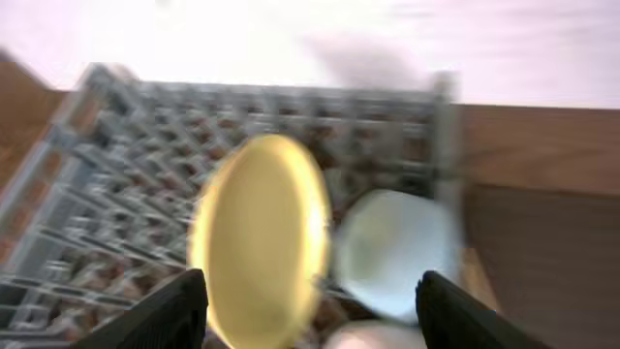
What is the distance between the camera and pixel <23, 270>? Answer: 37.5 centimeters.
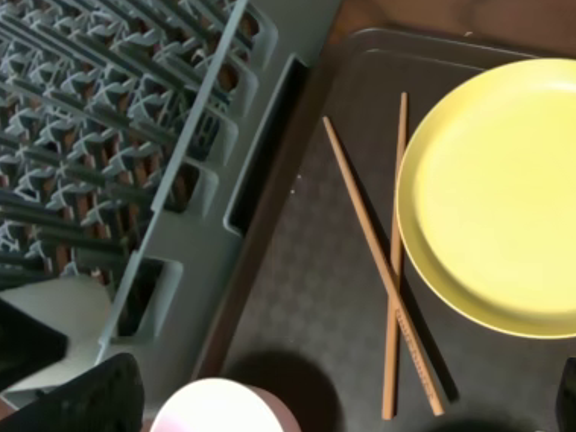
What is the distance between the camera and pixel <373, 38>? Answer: 40.1 centimeters.
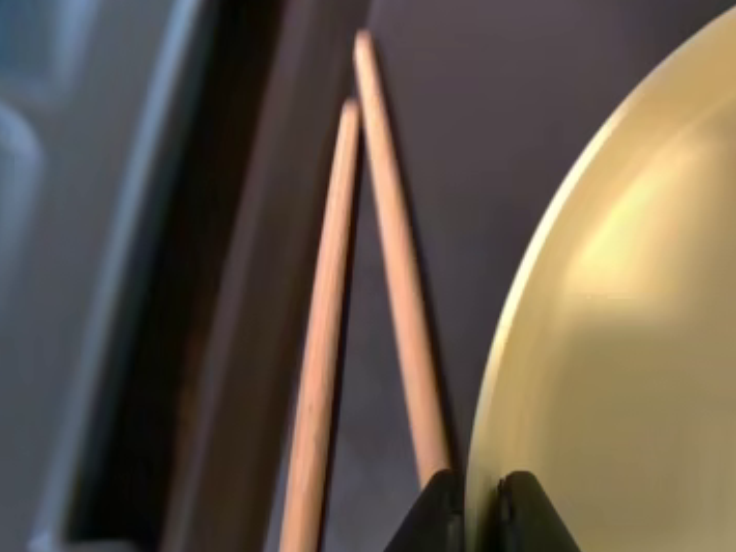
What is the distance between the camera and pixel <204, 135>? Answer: 16.6 centimeters.
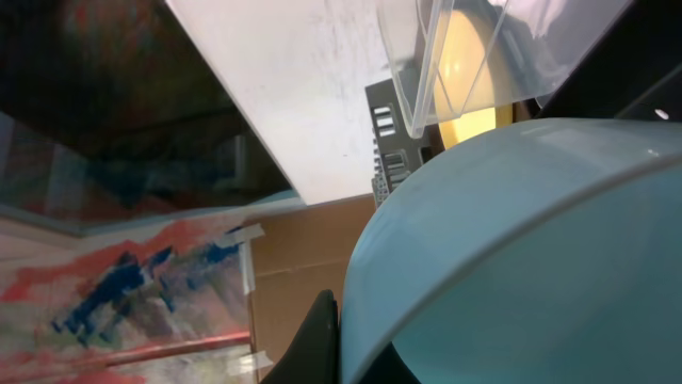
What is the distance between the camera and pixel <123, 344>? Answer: 129.3 centimeters.
